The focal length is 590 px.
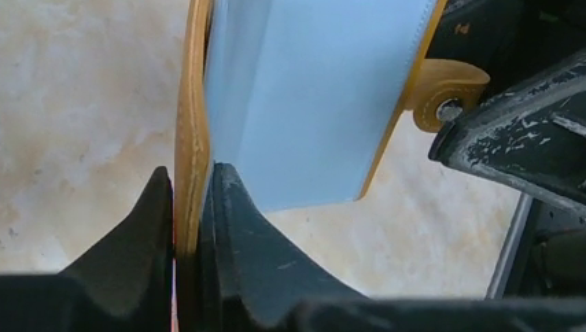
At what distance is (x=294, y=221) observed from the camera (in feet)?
1.154

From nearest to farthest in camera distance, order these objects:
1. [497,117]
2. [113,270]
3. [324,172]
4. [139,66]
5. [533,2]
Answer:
[113,270] < [497,117] < [324,172] < [533,2] < [139,66]

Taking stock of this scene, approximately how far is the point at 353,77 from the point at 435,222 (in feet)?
0.960

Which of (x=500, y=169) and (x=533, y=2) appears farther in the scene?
(x=533, y=2)

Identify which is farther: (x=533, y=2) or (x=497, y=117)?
(x=533, y=2)

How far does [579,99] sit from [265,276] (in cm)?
14.5

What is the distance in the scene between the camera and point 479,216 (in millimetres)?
502

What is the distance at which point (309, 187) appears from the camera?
20.5 centimetres

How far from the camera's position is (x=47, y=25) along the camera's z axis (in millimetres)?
262

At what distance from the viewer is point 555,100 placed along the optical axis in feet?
0.603

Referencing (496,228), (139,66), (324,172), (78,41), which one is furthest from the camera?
(496,228)

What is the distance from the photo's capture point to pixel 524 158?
197 mm

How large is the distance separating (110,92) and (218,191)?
184mm

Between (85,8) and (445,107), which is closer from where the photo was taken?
(445,107)

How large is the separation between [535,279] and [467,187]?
0.088m

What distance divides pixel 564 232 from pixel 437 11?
0.404 metres

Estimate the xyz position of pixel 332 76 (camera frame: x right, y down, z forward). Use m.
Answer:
(0.011, -0.027, 0.178)

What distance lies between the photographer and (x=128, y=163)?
279 millimetres

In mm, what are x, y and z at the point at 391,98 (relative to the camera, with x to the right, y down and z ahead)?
(30, -22, 194)

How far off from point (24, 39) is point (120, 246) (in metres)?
0.198

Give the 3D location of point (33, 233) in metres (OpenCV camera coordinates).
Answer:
(-0.108, 0.029, 0.238)

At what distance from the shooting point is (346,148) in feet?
0.658

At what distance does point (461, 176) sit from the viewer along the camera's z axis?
499 millimetres
